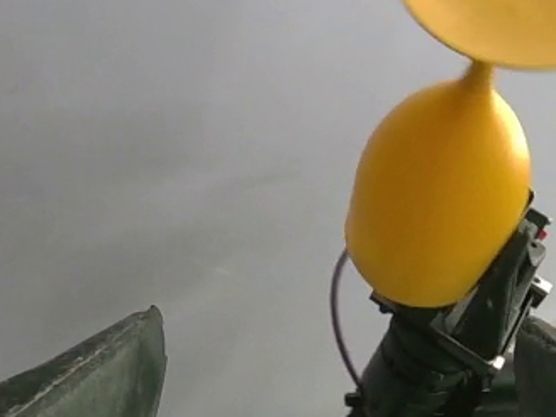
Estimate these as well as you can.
Kindly provide the distance between point (11, 322) and point (143, 75). Answer in centimetres. Return JSON. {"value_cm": 27.4}
Figure out whether point (143, 75) or point (434, 229) is nearer the camera. Return JSON. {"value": "point (434, 229)"}
Now determine: point (55, 131) or point (192, 389), which is farther from the camera? Return JSON. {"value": "point (192, 389)"}
Is point (407, 355) further back in the scene than point (27, 195)? Return JSON. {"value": false}
distance from camera to point (11, 322)? Answer in centimetres. Return JSON. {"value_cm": 66.0}
In the actual world, point (27, 195) is how far from point (192, 389)? Answer in centimetres. Return JSON. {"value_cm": 27.3}
